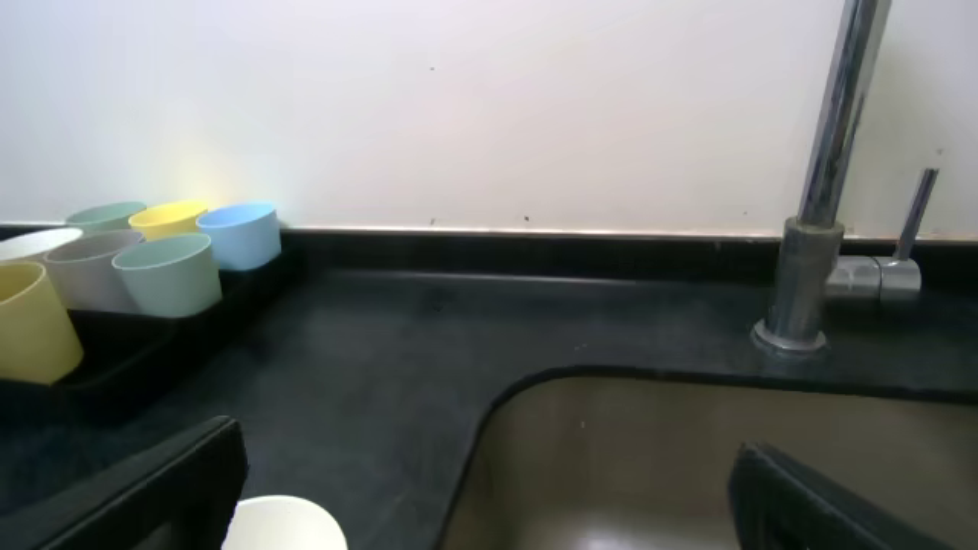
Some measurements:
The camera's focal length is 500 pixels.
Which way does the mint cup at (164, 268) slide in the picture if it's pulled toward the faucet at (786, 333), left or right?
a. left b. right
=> b. right
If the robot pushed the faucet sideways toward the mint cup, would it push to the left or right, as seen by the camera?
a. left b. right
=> a. left
